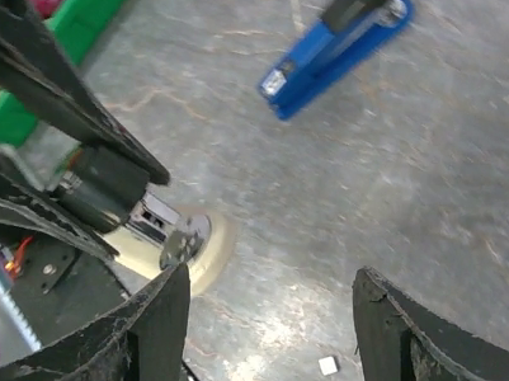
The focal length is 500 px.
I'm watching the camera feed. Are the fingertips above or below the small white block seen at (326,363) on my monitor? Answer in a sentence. In the photo, the fingertips are above the small white block seen at (326,363).
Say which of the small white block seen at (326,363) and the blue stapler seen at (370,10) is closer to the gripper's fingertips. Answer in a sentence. I'd say the small white block.
